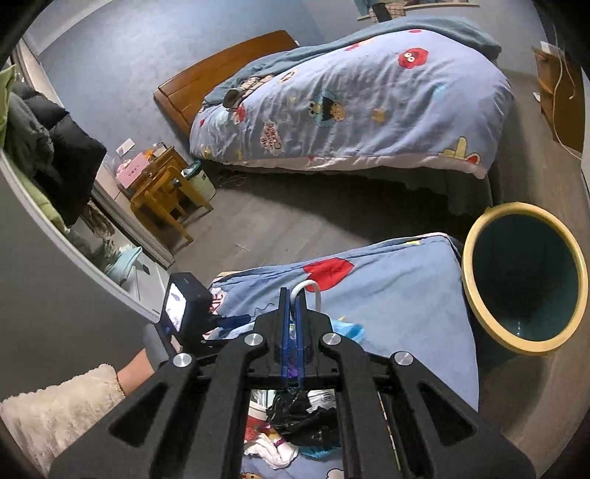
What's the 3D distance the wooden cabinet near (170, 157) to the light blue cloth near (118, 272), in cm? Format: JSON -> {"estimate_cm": 109.1}
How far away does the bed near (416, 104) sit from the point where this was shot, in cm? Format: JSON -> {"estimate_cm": 33.7}
